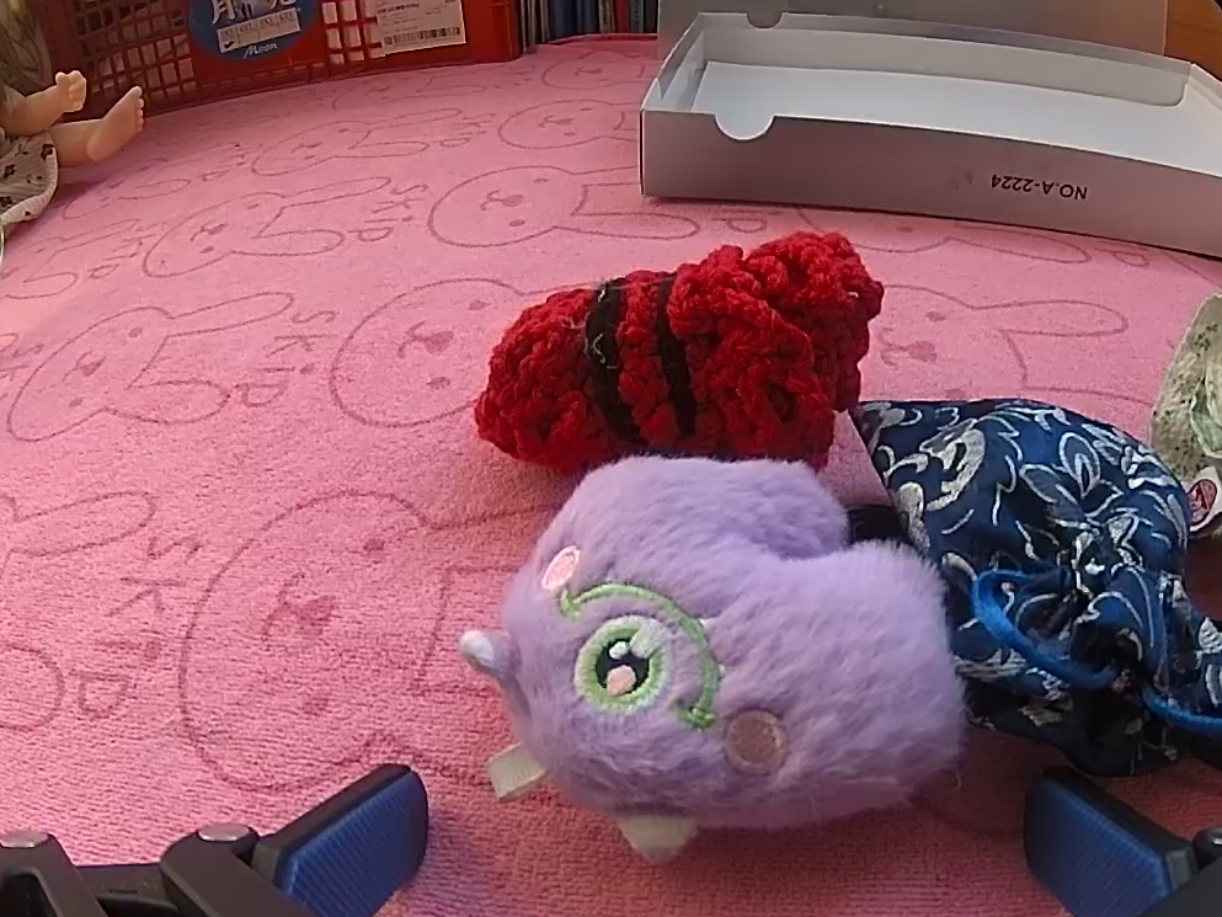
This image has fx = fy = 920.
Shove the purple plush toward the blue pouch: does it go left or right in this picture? right
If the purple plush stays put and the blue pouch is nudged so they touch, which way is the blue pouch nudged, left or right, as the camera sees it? left
